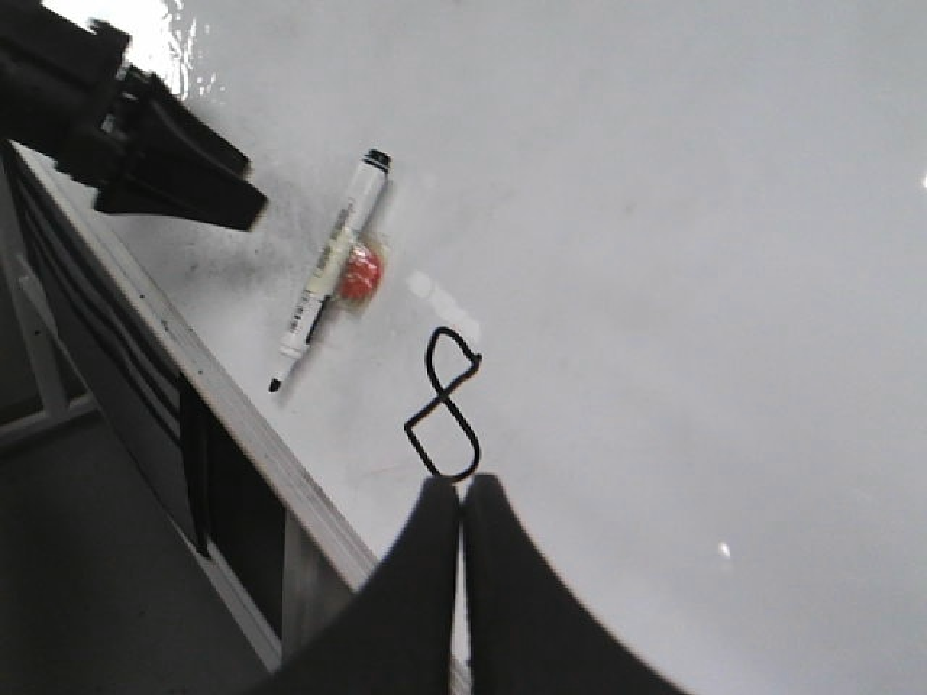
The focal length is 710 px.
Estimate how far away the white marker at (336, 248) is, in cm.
37.0
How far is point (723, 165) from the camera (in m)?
0.304
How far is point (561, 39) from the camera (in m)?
0.352
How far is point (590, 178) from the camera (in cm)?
33.1
